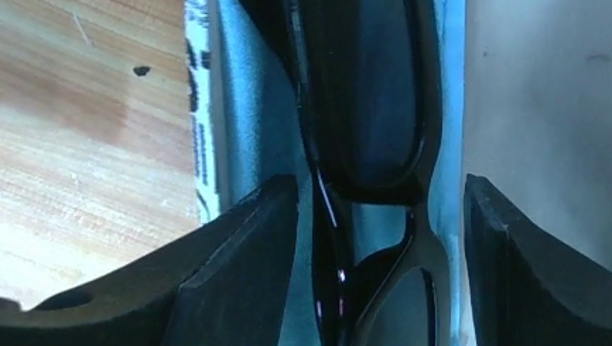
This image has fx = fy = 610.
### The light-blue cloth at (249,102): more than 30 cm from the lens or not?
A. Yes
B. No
B

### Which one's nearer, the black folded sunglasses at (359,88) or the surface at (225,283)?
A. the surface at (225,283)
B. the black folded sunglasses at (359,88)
A

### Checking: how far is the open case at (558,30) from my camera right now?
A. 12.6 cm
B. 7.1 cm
A

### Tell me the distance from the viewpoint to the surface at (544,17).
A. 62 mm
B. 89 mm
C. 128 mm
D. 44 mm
C

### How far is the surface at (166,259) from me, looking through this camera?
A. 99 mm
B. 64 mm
A

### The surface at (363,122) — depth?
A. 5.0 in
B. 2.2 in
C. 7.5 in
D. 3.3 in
A

